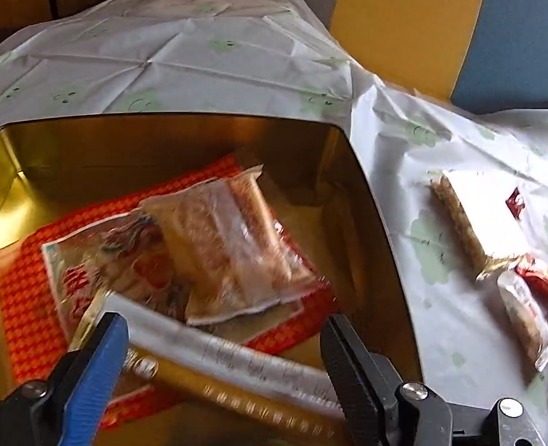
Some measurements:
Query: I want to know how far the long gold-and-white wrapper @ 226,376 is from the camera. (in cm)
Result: 16.5
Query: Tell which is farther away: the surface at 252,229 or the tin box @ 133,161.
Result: tin box @ 133,161
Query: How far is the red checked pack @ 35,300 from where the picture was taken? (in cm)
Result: 18.3
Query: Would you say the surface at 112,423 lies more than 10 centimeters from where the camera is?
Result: Yes.
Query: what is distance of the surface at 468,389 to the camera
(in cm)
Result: 19.9
